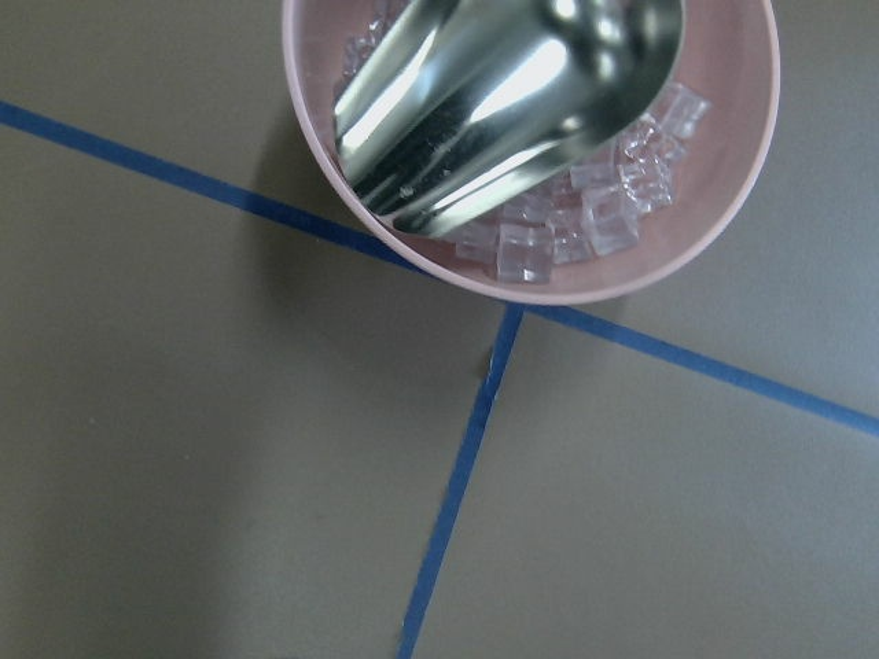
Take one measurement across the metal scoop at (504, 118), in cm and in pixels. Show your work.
True size ≈ 12.0 cm
Edges: (335, 118), (635, 118)
Size in pixels = 635 − 335 = 300 px
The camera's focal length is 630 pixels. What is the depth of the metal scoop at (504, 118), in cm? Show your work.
Distance = focal length × true size / size in pixels = 630 × 12.0 / 300 = 25.2 cm
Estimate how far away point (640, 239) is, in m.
0.291
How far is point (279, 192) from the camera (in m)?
0.317
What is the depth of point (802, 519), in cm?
36.8
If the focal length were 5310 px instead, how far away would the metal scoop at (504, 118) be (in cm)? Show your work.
Distance = focal length × true size / size in pixels = 5310 × 12.0 / 300 = 212.4 cm
